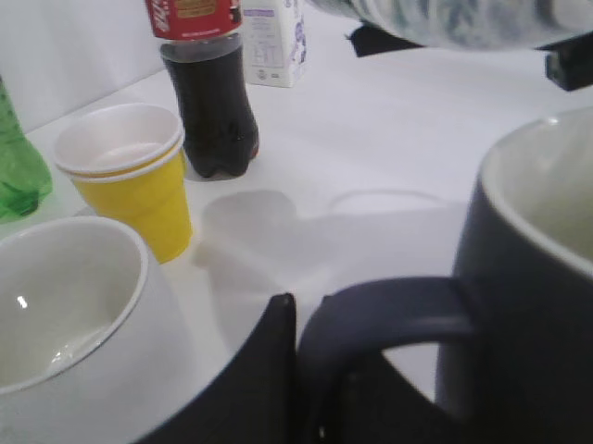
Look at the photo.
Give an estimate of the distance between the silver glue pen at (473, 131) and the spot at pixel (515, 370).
I don't see any silver glue pen in this image.
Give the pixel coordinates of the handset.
I don't see any handset in this image.
From the camera, how far is the cola bottle?
32.7 cm.
Can you see the white carton?
Yes.
What's the camera's distance to the handle?
7.9 cm.
